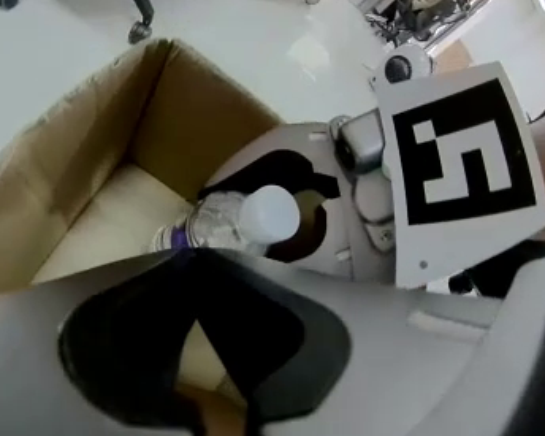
[request] does point (304, 156) sit further than 0.2 m away from the lens
(Y/N)
[reply] N
[request] For this image, determine the depth of point (91, 284).
[reply] 0.062 m
[request] Give an estimate of the distance between point (304, 156) and point (91, 284).
[reply] 0.127 m
[request] Now find how far point (404, 210) is from point (366, 213).
[reply] 0.023 m
[request] depth from camera for point (347, 237)
[reply] 0.138 m
[request] What is the depth value of point (357, 206)?
[reply] 0.132 m
[request] Which one is closer to the lens, point (365, 233) or point (404, 210), in this image?
[reply] point (404, 210)
